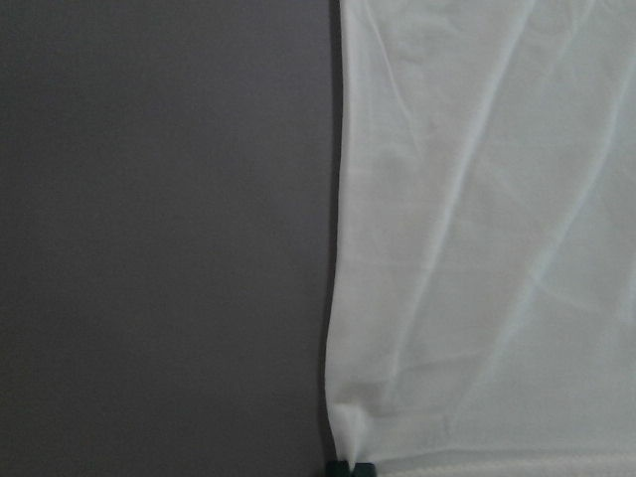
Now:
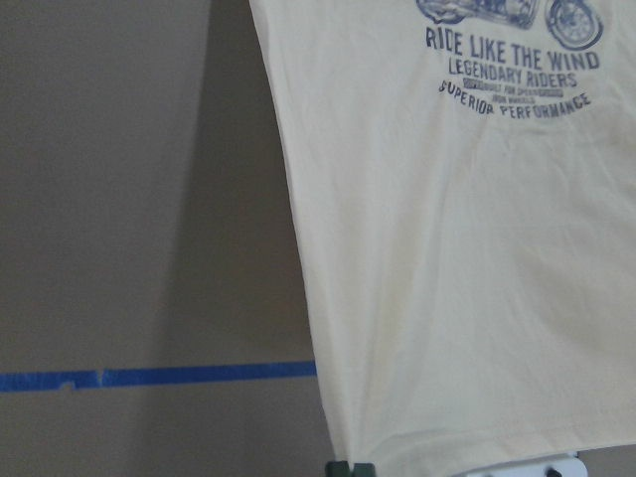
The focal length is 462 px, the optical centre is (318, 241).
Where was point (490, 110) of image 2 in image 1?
out of view
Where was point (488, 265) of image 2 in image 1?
out of view
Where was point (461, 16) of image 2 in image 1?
out of view
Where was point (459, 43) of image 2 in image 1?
out of view
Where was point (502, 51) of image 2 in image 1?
out of view
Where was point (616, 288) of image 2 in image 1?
out of view
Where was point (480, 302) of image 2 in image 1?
out of view
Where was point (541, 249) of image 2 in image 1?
out of view
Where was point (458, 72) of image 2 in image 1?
out of view
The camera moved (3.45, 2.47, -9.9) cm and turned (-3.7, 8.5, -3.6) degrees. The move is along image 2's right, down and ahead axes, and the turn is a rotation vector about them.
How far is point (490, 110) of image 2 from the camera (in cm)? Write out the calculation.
Match in image 1: out of view, so can't triangulate
Depth by eye ~ 30.9 cm
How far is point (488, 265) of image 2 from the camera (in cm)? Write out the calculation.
Match in image 1: out of view, so can't triangulate
Depth by eye ~ 28.8 cm
